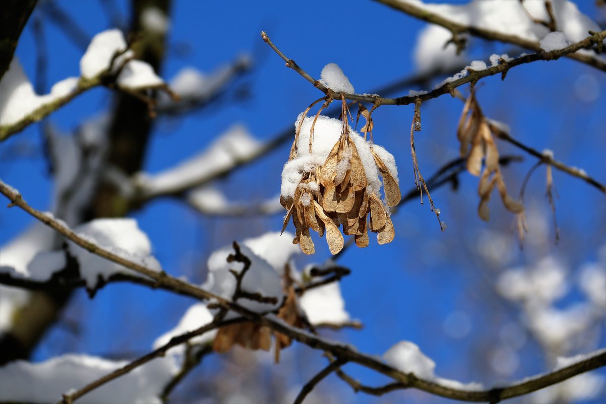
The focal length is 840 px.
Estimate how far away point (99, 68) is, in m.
0.761
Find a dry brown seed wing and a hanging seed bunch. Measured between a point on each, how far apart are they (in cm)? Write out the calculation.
Dry brown seed wing: pixel (388, 182), depth: about 51.7 cm
Hanging seed bunch: pixel (337, 184), depth: about 49.9 cm
Difference across the image: about 3.2 cm
Depth difference = 51.7 - 49.9 = 1.8 cm
Straight-line distance = sqrt(difference across the image^2 + depth difference^2) = sqrt(3.2^2 + 1.8^2) = 3.7 cm
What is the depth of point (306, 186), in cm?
49.9
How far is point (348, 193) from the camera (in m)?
0.502
